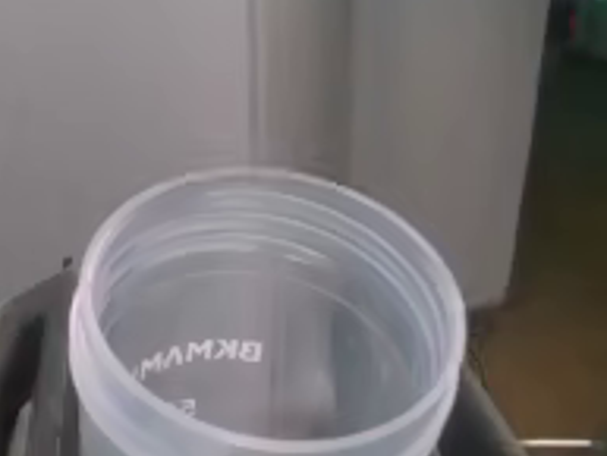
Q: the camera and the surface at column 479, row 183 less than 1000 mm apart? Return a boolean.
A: false
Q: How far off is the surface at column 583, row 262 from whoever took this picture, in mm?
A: ~2416 mm
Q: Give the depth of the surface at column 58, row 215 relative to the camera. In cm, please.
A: ~132 cm
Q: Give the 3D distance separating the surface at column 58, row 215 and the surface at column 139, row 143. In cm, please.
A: ~14 cm
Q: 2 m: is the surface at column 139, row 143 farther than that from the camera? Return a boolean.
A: false
